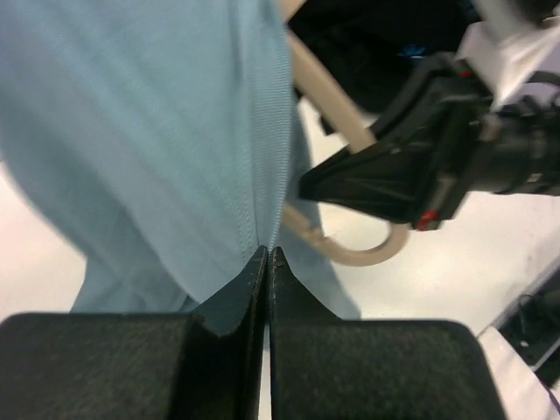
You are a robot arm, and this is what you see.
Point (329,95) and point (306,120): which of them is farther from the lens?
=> point (306,120)
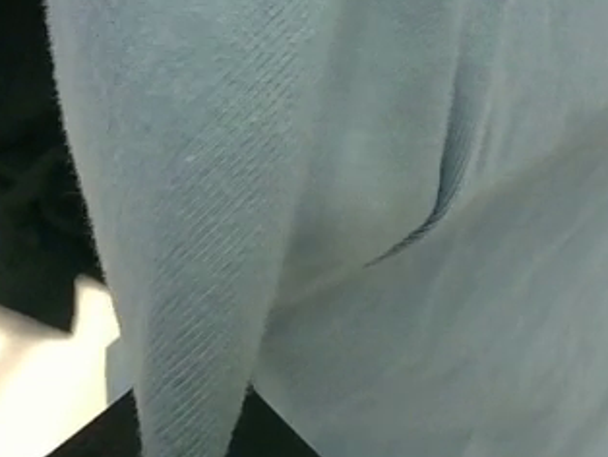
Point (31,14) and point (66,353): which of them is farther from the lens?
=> point (31,14)
